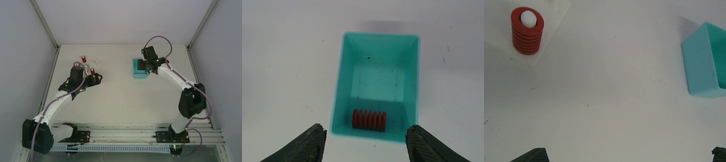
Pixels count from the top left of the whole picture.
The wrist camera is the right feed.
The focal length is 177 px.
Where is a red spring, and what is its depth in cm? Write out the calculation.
Pixel: (527, 30)
Edge pixels: (512, 30), (543, 30)
Size in the image = 543 - 512 = 31 px
Physical size: about 3.0 cm
Distance = focal length * physical size / size in the image = 177 * 3.0 / 31 = 17.1 cm
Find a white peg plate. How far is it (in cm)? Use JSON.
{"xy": [551, 13], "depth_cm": 25.3}
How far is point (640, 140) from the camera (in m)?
0.288
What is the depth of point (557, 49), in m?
0.252
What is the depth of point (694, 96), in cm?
38.8
